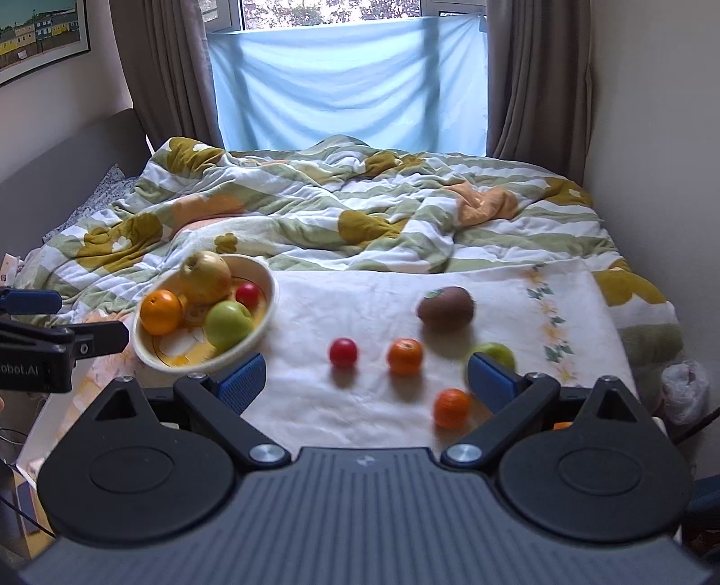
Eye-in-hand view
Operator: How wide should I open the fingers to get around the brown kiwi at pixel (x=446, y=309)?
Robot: 6.1 centimeters.
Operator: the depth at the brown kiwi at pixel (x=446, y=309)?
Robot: 34.1 centimeters.
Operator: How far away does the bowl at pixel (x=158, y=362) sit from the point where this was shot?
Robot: 31.4 centimeters.
